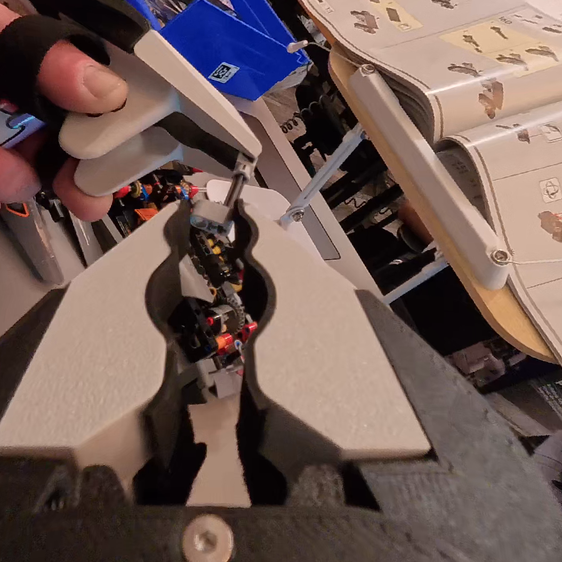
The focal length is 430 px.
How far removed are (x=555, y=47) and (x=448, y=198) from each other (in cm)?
19.0

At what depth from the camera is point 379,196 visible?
6.754 feet

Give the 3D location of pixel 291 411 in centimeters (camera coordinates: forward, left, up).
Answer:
(7.2, -0.1, -2.0)

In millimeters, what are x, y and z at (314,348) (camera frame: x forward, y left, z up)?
(83, -5, -12)

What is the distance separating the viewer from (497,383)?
0.446 meters

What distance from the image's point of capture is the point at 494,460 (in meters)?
0.070

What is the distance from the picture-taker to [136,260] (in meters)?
0.097

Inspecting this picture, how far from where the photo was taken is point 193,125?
0.183 meters

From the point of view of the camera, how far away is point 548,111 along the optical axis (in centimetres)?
35.2

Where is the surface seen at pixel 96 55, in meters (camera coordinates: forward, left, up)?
(0.158, 0.075, 0.092)

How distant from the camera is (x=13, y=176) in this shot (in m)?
0.166

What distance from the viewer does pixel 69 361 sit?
0.073 m

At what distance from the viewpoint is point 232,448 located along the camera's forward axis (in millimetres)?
288
